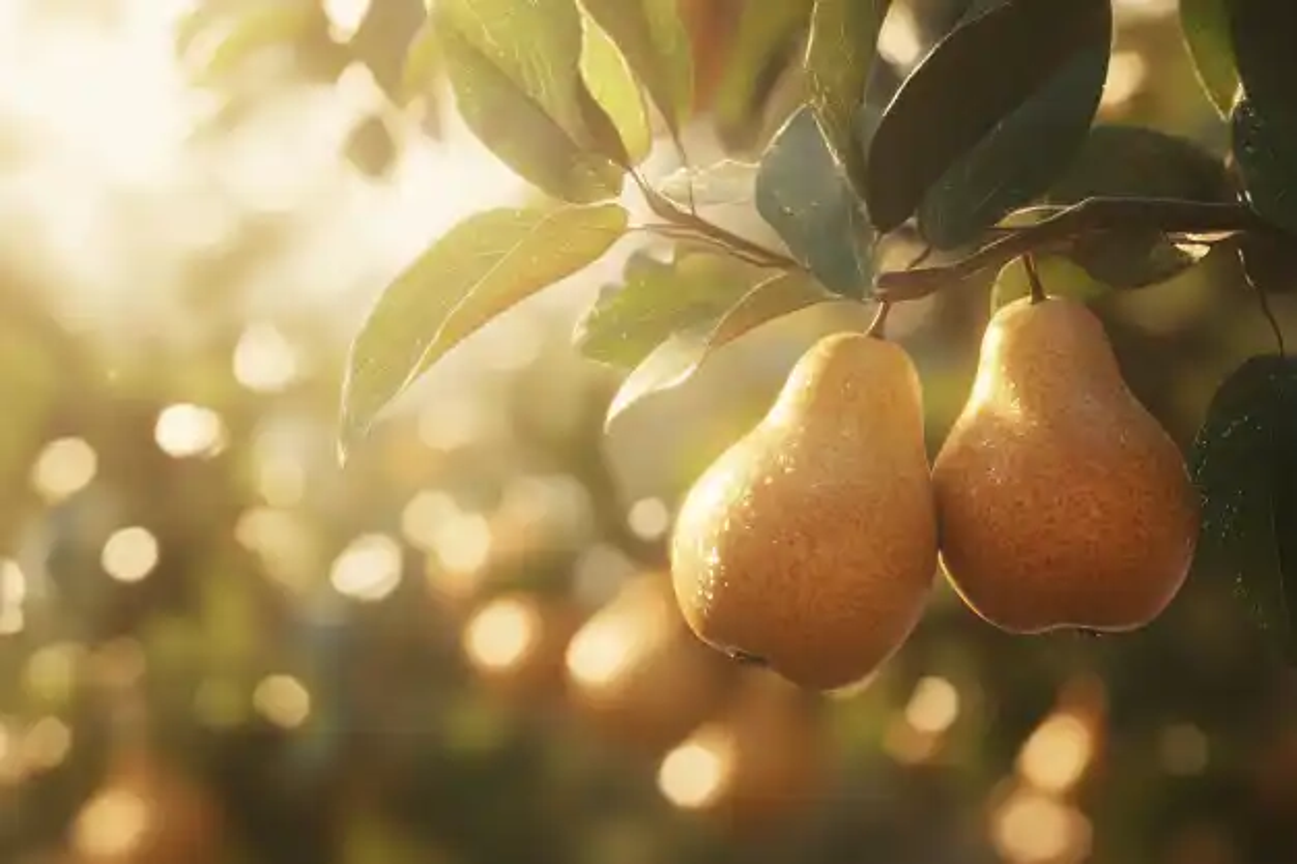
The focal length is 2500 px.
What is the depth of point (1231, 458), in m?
0.710
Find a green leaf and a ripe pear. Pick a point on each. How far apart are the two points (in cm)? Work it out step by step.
Green leaf: at (465, 295), depth ≈ 67.5 cm
Ripe pear: at (817, 521), depth ≈ 68.2 cm
Offset in the image plane ≈ 11.3 cm
Depth offset = 68.2 - 67.5 = 0.7 cm
Distance = √(offset in the image plane² + depth offset²) = √(11.3² + 0.7²) = 11.3 cm
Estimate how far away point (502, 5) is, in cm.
68.9
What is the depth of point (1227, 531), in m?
0.710
